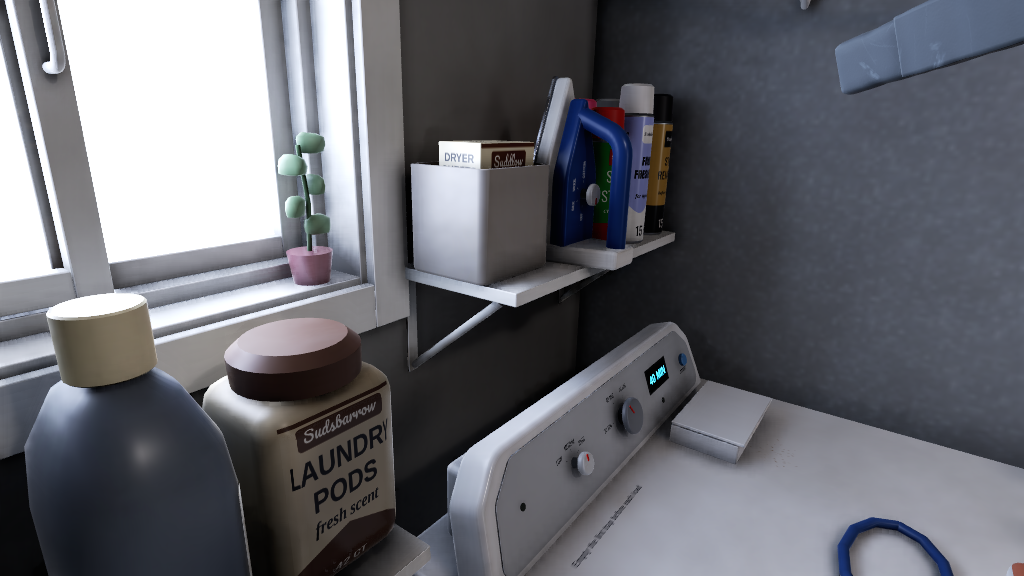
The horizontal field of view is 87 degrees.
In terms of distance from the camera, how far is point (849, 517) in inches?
27.01

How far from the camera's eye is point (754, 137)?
0.961 metres

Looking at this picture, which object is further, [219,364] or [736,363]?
[736,363]

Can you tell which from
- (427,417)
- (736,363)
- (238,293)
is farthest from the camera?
(736,363)

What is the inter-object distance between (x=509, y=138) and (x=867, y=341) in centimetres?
70.3

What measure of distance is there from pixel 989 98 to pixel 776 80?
286mm

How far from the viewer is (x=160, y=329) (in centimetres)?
53.6

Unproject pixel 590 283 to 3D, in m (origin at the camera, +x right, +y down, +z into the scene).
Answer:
(0.177, -0.010, 1.225)

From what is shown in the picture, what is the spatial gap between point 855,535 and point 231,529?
669 mm

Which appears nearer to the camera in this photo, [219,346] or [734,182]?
[219,346]

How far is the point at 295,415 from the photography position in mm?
429

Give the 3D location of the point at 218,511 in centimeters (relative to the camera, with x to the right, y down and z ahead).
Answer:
(-20.3, 15.4, 37.5)

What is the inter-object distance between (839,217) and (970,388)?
33.1cm

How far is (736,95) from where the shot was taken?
96.3 centimetres

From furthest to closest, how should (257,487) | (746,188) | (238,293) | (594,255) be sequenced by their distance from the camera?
(746,188) → (594,255) → (238,293) → (257,487)

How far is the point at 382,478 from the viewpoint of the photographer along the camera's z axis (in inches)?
20.17

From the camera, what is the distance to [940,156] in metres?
0.816

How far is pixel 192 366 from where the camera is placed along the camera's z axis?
1.810ft

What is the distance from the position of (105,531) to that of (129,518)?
0.014m

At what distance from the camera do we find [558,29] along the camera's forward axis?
0.984 m

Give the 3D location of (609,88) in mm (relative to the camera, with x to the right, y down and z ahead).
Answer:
(197, -404, 1099)

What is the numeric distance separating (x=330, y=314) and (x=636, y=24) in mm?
798
